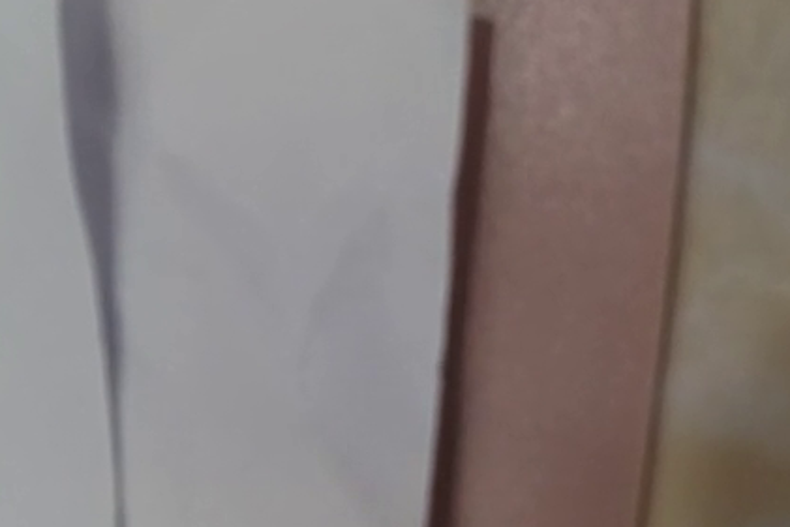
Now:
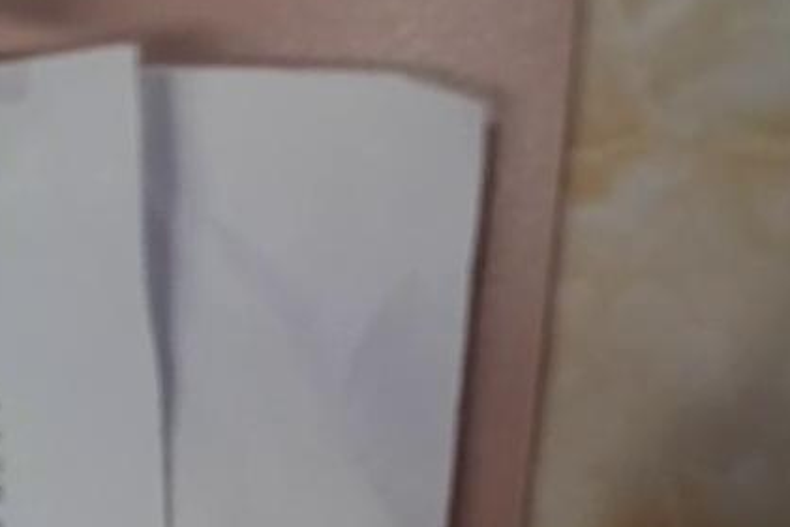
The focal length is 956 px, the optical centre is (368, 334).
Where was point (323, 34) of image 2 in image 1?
out of view
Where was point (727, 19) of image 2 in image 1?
out of view
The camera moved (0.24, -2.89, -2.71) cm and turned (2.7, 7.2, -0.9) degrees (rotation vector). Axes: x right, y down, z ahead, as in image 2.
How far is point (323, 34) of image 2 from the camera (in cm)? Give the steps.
In image 1: out of view, so can't triangulate
Depth: about 12.0 cm
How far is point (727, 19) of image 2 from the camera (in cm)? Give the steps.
In image 1: out of view, so can't triangulate
Depth: about 11.0 cm
